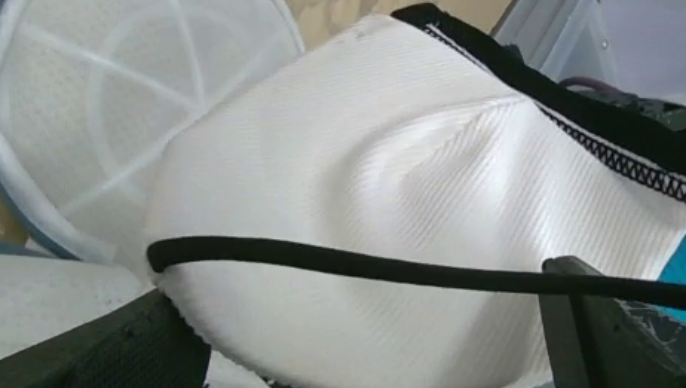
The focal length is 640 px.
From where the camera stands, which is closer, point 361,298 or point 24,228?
point 361,298

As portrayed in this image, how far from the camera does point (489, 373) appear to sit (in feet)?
0.437

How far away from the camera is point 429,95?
0.146 m

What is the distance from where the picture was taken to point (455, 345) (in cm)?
13.2

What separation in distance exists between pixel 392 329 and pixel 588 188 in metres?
0.062

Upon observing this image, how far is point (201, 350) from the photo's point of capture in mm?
141

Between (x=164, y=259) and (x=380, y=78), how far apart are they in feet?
0.201

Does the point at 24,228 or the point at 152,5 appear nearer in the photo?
the point at 24,228

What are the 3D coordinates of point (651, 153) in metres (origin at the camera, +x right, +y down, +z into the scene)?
(0.082, -0.011, 0.161)

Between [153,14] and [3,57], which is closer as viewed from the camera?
[3,57]

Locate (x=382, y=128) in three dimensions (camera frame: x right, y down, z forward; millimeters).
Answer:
(9, -14, 140)

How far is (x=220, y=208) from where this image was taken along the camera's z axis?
130 millimetres

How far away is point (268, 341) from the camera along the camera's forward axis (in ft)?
0.410

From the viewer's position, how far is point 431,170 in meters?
0.140

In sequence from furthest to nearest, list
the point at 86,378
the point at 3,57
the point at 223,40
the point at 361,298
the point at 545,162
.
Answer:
the point at 223,40 > the point at 3,57 > the point at 545,162 > the point at 361,298 > the point at 86,378

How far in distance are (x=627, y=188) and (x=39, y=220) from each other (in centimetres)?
19.4

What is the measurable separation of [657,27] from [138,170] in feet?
1.831

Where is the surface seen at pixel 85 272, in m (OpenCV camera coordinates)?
(-0.076, 0.023, 0.203)

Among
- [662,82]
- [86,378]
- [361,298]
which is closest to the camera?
[86,378]

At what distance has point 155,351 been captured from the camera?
4.68 inches

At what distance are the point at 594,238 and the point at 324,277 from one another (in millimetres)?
68

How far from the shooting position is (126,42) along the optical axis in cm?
25.6

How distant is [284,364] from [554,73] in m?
0.489
